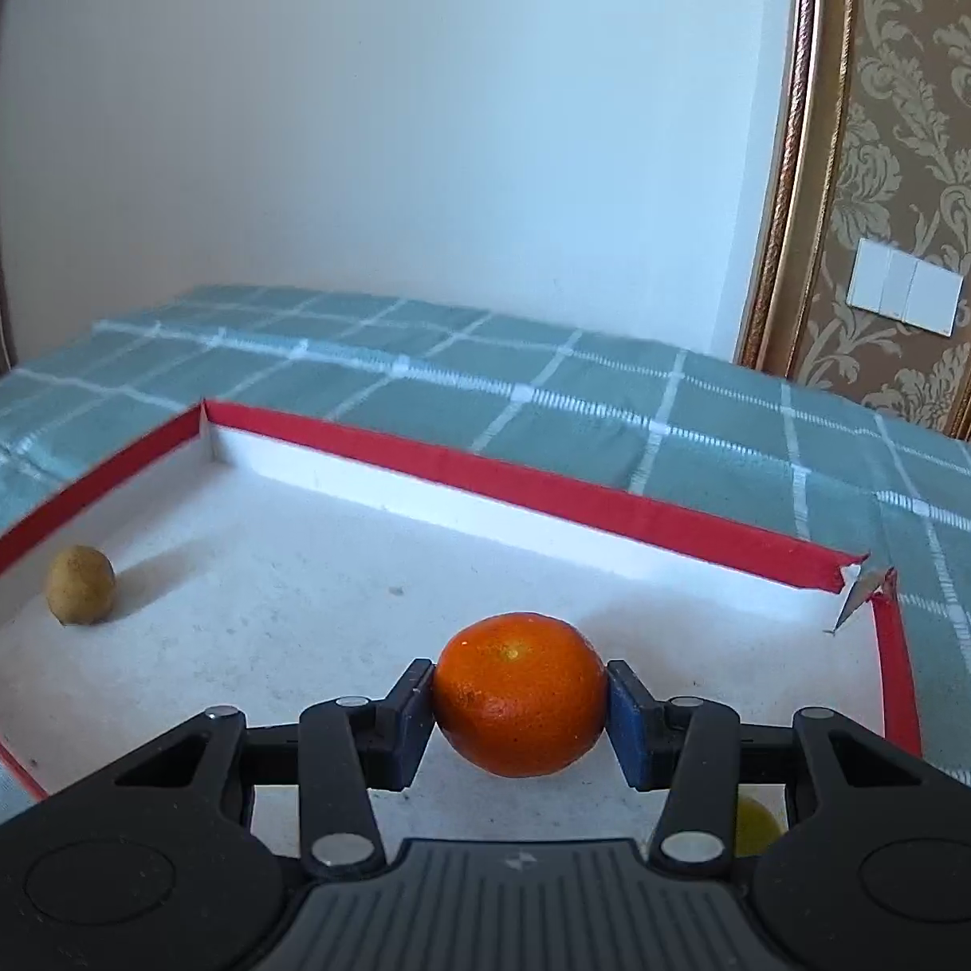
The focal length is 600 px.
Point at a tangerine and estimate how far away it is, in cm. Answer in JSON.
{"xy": [517, 689], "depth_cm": 11.9}
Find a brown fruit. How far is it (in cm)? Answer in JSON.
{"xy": [79, 577], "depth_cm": 17.4}
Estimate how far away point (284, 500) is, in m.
0.258
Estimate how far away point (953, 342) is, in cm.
63.0
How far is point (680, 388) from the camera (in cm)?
42.1
